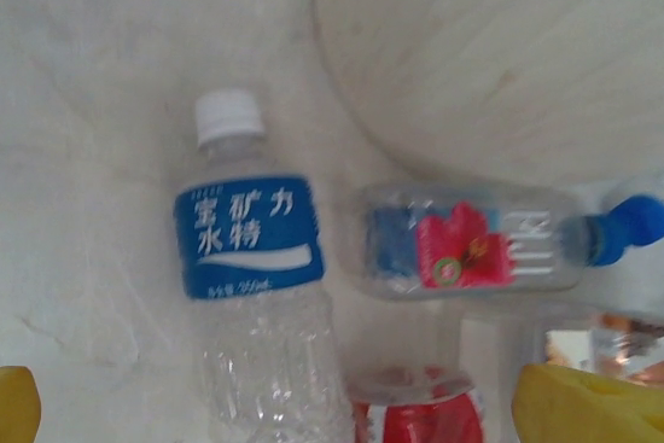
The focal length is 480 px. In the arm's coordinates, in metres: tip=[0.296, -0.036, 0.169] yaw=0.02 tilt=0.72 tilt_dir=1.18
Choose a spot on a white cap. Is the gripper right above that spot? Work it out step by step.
White cap: at (228, 117)
Going straight down, the gripper lands at: (173, 342)
Error right in the image ≈ 0.015 m
Error up in the image ≈ 0.098 m
Image right, in the arm's axes = (cos(yaw), sin(yaw)) = (cos(0.02), sin(0.02)) = (1.000, 0.020)
Image up, in the arm's axes = (-sin(yaw), cos(yaw)) = (-0.020, 1.000)
Move = error right × image right + error up × image up = 0.015 × (1.000, 0.020) + 0.098 × (-0.020, 1.000) = (0.013, 0.098) m
New position = tip + move = (0.296, -0.036) + (0.013, 0.098) = (0.309, 0.062) m
Distance to move = √(0.013² + 0.098²) = 0.099 m
Lined up (within 0.02 m)? 0.099 ≥ 0.02, so no
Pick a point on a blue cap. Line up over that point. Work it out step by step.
Blue cap: at (609, 238)
Going straight down, the gripper lands at: (173, 342)
Error right in the image ≈ 0.231 m
Error up in the image ≈ 0.052 m
Image right, in the arm's axes = (cos(yaw), sin(yaw)) = (cos(0.02), sin(0.02)) = (1.000, 0.020)
Image up, in the arm's axes = (-sin(yaw), cos(yaw)) = (-0.020, 1.000)
Move = error right × image right + error up × image up = 0.231 × (1.000, 0.020) + 0.052 × (-0.020, 1.000) = (0.230, 0.057) m
New position = tip + move = (0.296, -0.036) + (0.230, 0.057) = (0.526, 0.021) m
Distance to move = √(0.230² + 0.057²) = 0.237 m
Lined up to begin with (within 0.02 m)? 0.237 ≥ 0.02, so no
